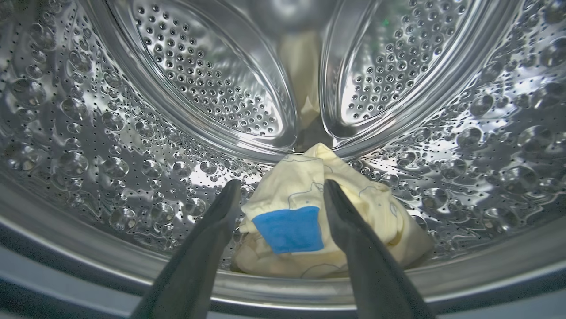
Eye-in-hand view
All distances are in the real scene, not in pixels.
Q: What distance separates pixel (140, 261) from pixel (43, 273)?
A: 4.7 centimetres
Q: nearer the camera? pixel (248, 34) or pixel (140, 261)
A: pixel (140, 261)
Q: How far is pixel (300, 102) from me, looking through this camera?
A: 32.0 centimetres
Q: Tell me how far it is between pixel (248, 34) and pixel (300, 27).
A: 6.4 centimetres
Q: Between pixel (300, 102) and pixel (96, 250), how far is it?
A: 27.3 centimetres
